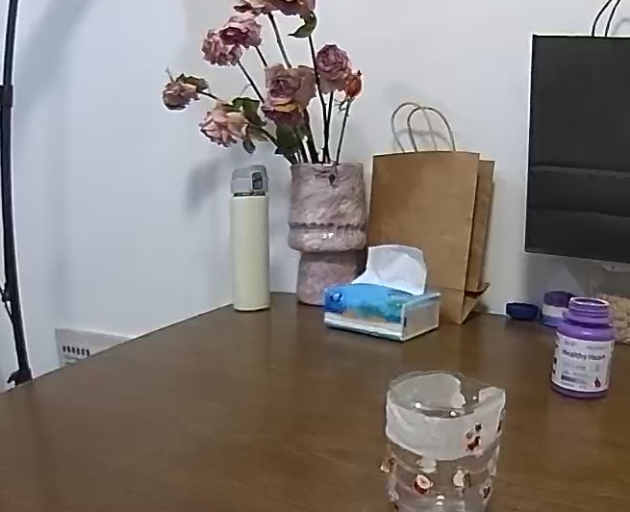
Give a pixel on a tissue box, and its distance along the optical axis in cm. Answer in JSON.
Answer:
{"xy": [383, 307], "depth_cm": 76.5}

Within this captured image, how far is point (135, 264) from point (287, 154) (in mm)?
540

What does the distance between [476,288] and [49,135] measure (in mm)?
1175

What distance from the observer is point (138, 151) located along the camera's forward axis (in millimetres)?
1287

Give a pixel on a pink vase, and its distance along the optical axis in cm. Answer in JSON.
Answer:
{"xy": [325, 232], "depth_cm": 95.1}

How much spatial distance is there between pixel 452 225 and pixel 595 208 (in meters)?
0.220

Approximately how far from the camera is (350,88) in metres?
0.801

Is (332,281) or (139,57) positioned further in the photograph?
(139,57)

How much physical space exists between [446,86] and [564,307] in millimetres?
403

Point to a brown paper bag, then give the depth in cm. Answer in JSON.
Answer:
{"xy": [431, 232], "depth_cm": 89.2}

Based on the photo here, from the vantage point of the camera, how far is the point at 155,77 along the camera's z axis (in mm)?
1242

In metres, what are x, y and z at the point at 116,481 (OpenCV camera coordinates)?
(-0.156, 0.162, 0.409)

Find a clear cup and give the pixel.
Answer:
(441, 456)

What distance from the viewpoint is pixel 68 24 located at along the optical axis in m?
1.382

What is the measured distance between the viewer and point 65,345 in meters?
1.514

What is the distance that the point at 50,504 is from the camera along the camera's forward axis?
0.374 metres

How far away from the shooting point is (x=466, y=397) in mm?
338

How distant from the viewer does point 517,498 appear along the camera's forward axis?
366 mm

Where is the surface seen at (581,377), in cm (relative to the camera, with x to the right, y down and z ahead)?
(26.6, 11.5, 53.9)

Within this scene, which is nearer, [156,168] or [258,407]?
[258,407]

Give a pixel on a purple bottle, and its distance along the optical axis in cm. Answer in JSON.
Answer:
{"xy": [580, 350], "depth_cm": 53.9}

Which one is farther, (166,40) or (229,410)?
(166,40)
